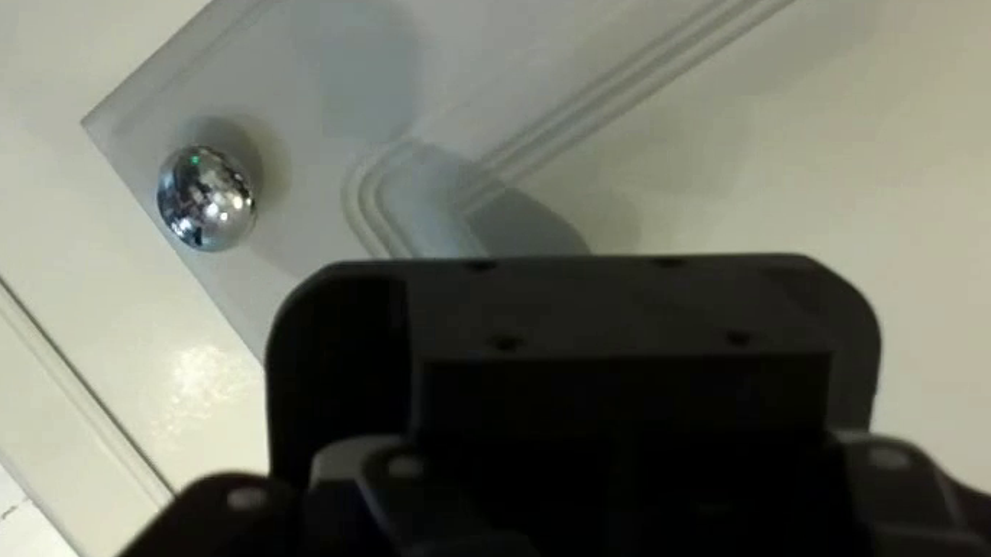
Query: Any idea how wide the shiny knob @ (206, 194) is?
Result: 3.3 cm.
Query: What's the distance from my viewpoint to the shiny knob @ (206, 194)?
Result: 32.3 cm.
